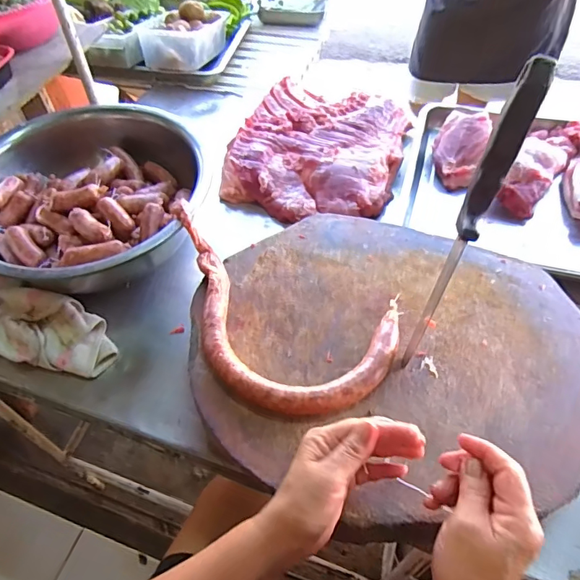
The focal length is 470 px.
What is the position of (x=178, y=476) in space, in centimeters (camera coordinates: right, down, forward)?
(-28.8, 48.0, 120.3)

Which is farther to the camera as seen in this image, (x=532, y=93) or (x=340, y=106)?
(x=340, y=106)

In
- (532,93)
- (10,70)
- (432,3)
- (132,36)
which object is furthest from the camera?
(432,3)

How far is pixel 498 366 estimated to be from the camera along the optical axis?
525 mm

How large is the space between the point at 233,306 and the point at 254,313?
28 millimetres

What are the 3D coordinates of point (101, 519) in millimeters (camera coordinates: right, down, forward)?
(-477, 580, 1174)

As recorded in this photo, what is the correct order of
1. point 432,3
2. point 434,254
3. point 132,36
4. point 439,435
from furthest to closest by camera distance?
point 432,3 > point 132,36 > point 434,254 > point 439,435

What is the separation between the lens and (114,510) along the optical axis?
45.90 inches

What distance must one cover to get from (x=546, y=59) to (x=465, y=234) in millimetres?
129

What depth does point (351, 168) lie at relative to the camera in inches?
31.37

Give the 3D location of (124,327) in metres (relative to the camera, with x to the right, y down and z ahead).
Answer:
(-0.239, 0.055, 0.668)

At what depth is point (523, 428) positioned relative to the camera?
0.480m

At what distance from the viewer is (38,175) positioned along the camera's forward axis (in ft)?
2.523

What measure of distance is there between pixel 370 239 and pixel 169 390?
1.085ft

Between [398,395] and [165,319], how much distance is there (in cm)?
34.6

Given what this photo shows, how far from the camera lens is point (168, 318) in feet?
2.202

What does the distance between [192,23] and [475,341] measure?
97.1 centimetres

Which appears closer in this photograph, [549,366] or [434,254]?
[549,366]

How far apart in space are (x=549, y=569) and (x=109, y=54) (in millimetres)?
1168

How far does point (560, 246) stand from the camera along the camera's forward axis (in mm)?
793

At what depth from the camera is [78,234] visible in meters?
0.666

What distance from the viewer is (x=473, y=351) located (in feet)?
1.759

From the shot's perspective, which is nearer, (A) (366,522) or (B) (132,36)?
(A) (366,522)
